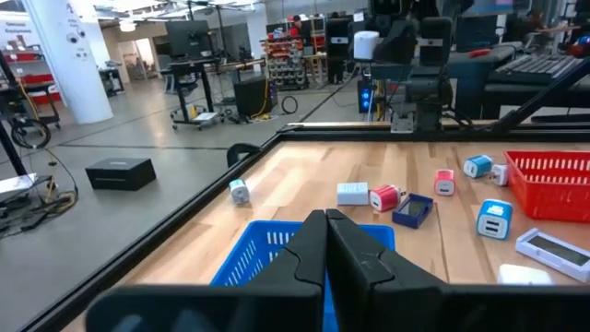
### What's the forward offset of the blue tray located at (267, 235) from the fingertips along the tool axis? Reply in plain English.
The remaining forward travel before the fingers are even with the blue tray located at (267, 235) is 19.1 cm.

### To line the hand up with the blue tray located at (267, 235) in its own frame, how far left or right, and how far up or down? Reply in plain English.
The sideways and vertical offset from the gripper's axis to the blue tray located at (267, 235) is 4.4 cm to the left and 12.8 cm down.

